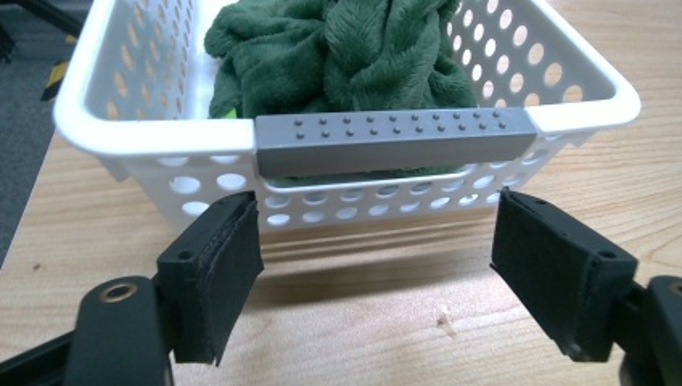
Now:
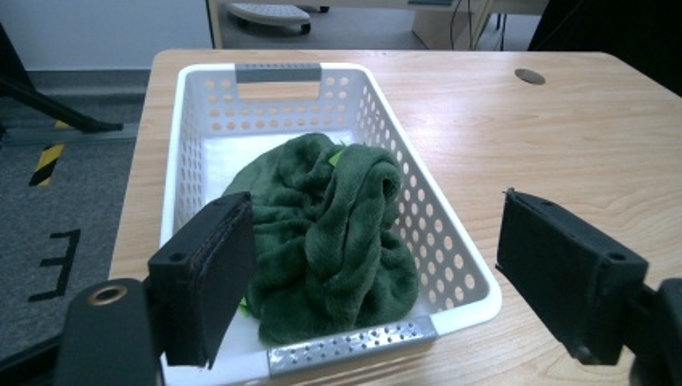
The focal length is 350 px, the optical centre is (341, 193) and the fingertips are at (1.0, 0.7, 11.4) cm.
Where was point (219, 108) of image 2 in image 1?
out of view
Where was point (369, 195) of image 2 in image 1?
out of view
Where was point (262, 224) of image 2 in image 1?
[267, 35]
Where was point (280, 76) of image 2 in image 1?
out of view
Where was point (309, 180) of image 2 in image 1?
out of view
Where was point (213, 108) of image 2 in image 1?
out of view
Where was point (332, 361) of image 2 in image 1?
[364, 143]
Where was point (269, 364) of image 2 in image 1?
[257, 135]
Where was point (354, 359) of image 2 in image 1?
[402, 147]
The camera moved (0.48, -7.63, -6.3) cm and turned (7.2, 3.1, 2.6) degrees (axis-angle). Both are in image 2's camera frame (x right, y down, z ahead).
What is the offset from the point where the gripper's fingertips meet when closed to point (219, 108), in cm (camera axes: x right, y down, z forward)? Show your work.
In image 1: out of view, so can't triangulate
Estimated depth ≈ 33.1 cm
Right of the camera = (x - centre x) · depth / focal length = (219 - 341) · 33.1 / 350 = -11.5 cm
Down from the camera = (y - centre y) · depth / focal length = (108 - 193) · 33.1 / 350 = -8.0 cm
From the fingertips = (right, down, depth) - fingertips = (-11.5, -8.0, 33.1) - (1.0, 0.7, 11.4) = (-12.5, -8.7, 21.7) cm
Between the fingers? no
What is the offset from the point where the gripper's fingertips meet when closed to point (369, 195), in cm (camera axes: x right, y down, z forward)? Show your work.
In image 1: out of view, so can't triangulate
Estimated depth ≈ 20.2 cm
Right of the camera = (x - centre x) · depth / focal length = (369 - 341) · 20.2 / 350 = 1.6 cm
Down from the camera = (y - centre y) · depth / focal length = (195 - 193) · 20.2 / 350 = 0.1 cm
From the fingertips = (right, down, depth) - fingertips = (1.6, 0.1, 20.2) - (1.0, 0.7, 11.4) = (0.6, -0.6, 8.8) cm
Between the fingers? no
